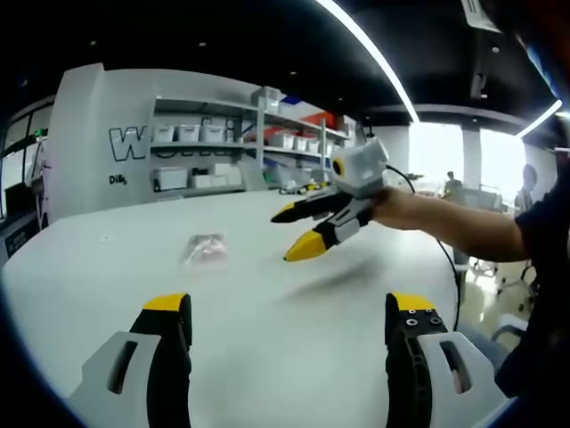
Input: How far from the camera would you say the white table near (267, 357) is? [millimeters] Roughly is fine.
Output: 129 mm.
Input: More than 1000 mm between the camera and point (265, 86)?
Output: Yes.
Input: The resealable bag near (207, 249) — depth? [millimeters] Roughly is fine.
Output: 315 mm.
Input: distance from camera to point (272, 101)? [millimeters] Roughly is fine.
Output: 2541 mm.
Input: Could you tell me how far apart the resealable bag near (207, 249) and the white table near (267, 357) really are? [millimeters] Roughly is fine.
Output: 234 mm.
Input: How far back from the lens is point (393, 241)? [millimeters] Roughly is fine.
Output: 415 mm.
Input: how far is point (393, 241) from point (427, 156) in real life
[millimeters] Roughly is fine.
Output: 5226 mm.
Input: Depth-wise, point (427, 156) or point (240, 349): which comes first?
Output: Point (240, 349).
